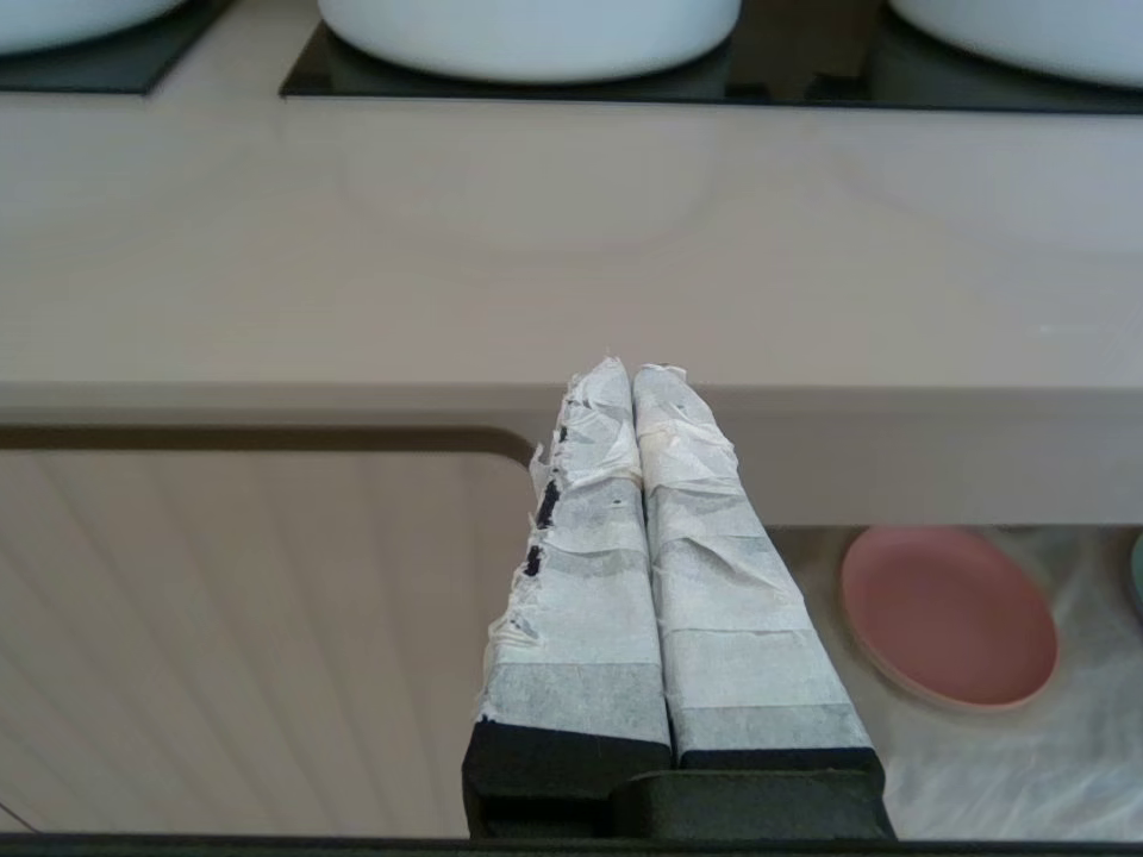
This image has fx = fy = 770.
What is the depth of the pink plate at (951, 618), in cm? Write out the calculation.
Real size ≈ 19.3 cm
Opposite edges: (848, 618), (1051, 618)
Size in the image = 1051 − 848 = 203 px
Distance = focal length × real size / size in the image = 770 × 19.3 / 203 = 73.2 cm
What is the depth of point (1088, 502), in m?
0.369
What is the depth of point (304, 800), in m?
0.572
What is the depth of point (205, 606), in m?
0.389
